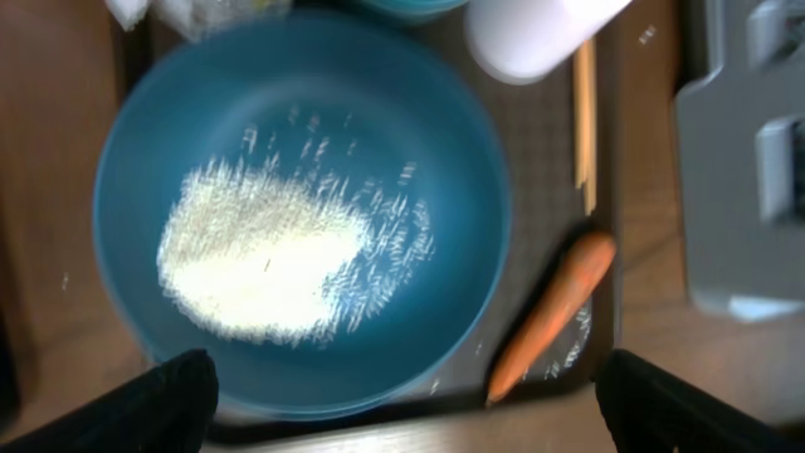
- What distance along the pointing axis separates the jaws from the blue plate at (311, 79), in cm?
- Close to 17.4 cm.
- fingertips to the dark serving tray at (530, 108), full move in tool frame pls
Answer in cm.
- The hand-frame displacement from the fingertips to the dark serving tray at (530, 108) is 8.4 cm right, 2.3 cm up and 21.0 cm forward.
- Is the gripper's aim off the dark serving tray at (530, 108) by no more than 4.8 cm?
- no
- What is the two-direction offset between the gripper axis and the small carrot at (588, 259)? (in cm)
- To line the gripper up with the small carrot at (588, 259) in its own frame, it should move 11.8 cm right and 6.1 cm down.
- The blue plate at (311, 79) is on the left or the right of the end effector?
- Left, that's it.
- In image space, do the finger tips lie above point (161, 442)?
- Yes.
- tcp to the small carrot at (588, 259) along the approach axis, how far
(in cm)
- 15.5 cm along the approach axis.
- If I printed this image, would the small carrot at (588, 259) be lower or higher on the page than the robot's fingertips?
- In the image, the small carrot at (588, 259) appears higher than the robot's fingertips.
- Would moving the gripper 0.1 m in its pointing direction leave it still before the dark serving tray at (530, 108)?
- yes
